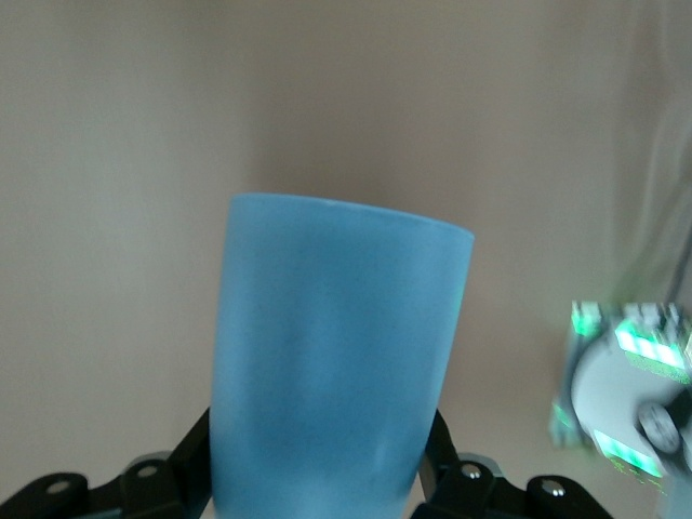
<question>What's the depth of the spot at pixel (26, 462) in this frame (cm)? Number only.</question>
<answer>38.2</answer>
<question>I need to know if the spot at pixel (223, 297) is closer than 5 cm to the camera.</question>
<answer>no</answer>
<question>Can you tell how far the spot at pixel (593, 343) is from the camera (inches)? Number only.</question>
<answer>22.5</answer>
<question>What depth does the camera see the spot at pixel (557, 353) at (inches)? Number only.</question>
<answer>21.9</answer>
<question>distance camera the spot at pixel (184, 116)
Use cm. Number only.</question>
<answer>37.8</answer>
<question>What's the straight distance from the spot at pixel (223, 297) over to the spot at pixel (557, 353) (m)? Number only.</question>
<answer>0.553</answer>
